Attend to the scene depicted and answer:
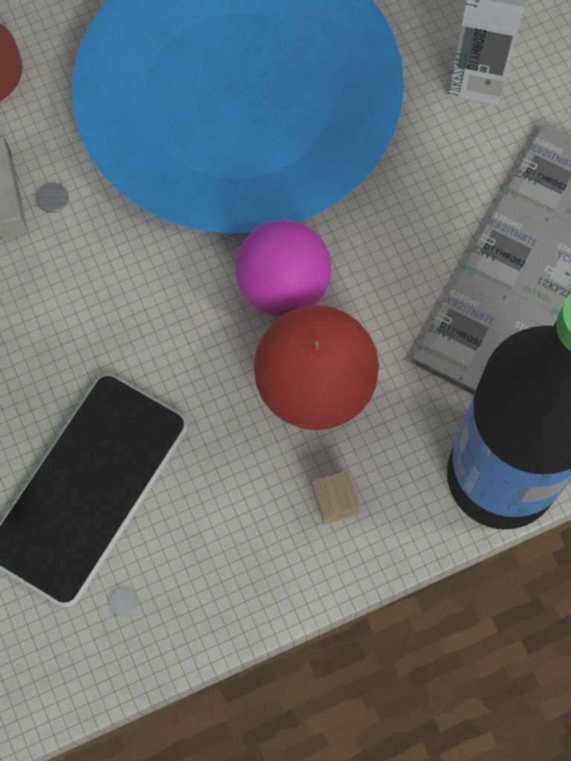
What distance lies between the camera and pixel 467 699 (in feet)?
5.451

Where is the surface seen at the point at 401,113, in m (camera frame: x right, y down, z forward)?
(0.087, -0.200, 0.973)

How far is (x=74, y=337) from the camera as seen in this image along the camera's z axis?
36.26 inches

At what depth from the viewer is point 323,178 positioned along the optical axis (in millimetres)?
942

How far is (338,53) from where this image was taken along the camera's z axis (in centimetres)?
98.2

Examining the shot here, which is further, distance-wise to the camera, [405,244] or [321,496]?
[405,244]

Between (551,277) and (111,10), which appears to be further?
(111,10)

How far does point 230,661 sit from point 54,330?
0.867ft

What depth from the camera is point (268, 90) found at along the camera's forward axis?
0.977 meters

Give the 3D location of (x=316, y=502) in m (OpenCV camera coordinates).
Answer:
(0.021, 0.083, 0.880)

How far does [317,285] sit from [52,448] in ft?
0.696

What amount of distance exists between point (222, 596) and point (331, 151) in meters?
0.334

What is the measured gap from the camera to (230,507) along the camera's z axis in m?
0.880

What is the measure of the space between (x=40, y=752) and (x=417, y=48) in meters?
0.577

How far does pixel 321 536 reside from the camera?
2.865 ft

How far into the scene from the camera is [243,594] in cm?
86.2

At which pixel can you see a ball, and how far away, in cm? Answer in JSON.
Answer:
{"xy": [282, 267], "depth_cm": 86.6}

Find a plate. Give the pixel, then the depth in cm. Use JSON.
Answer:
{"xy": [237, 105], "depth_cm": 97.3}

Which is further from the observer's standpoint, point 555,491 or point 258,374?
point 258,374
